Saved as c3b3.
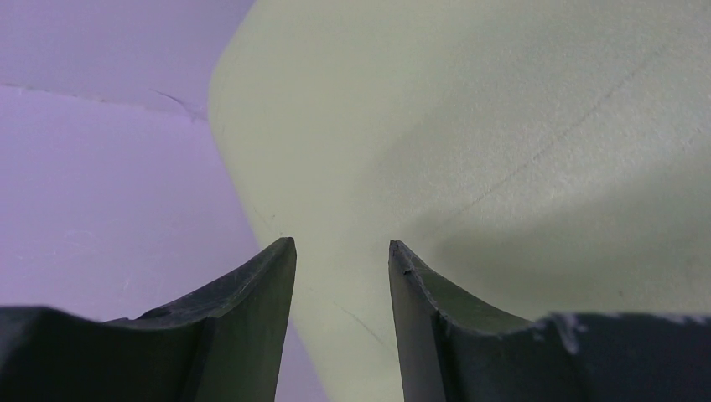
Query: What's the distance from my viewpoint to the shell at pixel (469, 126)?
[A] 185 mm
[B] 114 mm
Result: A
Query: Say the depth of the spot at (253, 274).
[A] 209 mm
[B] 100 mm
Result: B
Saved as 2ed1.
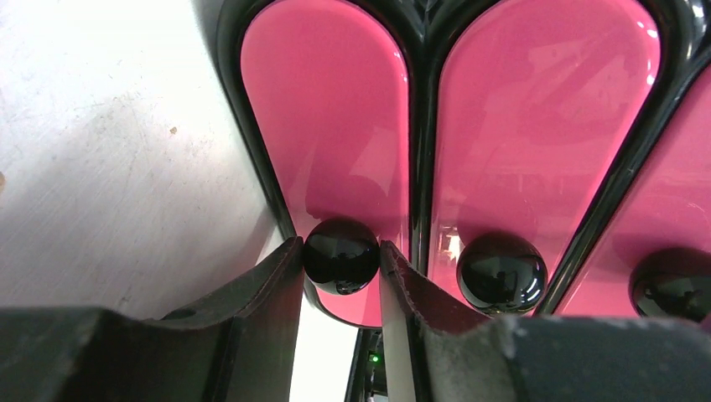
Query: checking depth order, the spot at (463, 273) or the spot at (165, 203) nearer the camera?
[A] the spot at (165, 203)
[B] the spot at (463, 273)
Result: A
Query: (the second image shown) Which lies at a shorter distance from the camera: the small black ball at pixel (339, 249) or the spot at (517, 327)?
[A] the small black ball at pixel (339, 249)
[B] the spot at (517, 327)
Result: B
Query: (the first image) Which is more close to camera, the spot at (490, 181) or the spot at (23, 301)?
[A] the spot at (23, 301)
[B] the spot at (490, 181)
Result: B
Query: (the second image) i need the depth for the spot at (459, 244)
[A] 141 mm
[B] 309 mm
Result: A
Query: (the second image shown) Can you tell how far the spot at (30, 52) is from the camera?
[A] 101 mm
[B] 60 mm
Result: B
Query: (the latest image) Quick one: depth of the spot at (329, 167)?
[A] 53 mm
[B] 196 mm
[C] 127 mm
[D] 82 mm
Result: C
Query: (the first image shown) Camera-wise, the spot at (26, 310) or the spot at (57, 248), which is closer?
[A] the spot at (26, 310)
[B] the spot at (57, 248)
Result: A
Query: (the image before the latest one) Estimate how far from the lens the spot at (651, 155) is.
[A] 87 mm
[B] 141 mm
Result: B
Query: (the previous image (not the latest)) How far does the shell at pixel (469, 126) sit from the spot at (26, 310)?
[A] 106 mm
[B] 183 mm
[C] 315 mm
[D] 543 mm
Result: B
